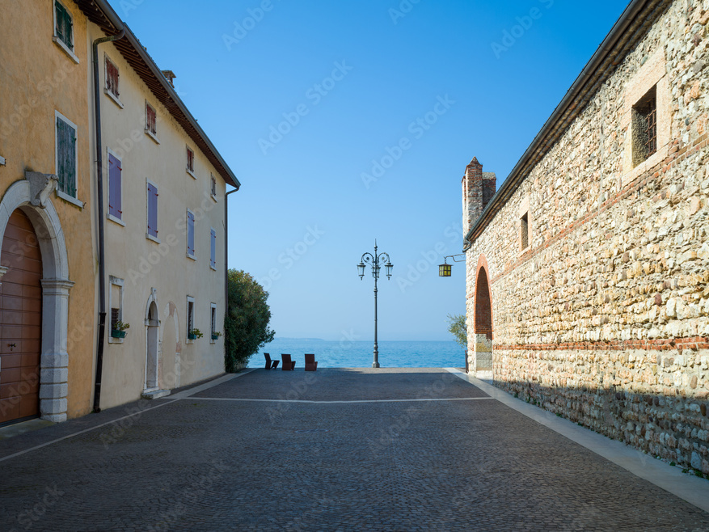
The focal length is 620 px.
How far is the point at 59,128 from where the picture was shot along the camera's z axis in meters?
10.6

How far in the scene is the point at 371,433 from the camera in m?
9.16

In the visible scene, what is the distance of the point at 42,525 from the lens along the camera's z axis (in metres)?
4.56

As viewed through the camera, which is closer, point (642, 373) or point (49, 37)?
point (642, 373)

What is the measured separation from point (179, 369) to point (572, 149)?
12361 millimetres

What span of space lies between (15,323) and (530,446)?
311 inches

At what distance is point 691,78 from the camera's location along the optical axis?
6528mm

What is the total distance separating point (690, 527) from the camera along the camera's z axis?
4.63 m

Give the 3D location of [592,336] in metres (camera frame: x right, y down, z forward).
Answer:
(3.69, 1.09, 9.60)

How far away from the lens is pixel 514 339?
15800mm

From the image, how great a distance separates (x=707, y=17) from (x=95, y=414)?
11.2m

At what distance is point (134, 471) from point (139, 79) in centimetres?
1128

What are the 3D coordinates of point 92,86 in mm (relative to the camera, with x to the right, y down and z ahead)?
(-5131, -3507, 12110)

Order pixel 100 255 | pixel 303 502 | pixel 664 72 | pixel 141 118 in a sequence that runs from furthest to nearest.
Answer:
1. pixel 141 118
2. pixel 100 255
3. pixel 664 72
4. pixel 303 502

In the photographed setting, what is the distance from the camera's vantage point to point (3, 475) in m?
6.24

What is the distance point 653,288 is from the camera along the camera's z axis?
7.40 metres

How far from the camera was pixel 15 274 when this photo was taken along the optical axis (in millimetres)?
9757

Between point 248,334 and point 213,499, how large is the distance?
21498 mm

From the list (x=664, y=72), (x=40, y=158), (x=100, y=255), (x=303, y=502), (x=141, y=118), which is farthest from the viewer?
(x=141, y=118)

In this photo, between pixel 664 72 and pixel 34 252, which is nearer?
pixel 664 72

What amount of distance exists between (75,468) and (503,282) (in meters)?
13.2

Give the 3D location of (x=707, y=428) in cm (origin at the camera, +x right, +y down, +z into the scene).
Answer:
(347, 159, 610)

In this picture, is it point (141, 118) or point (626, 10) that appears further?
point (141, 118)
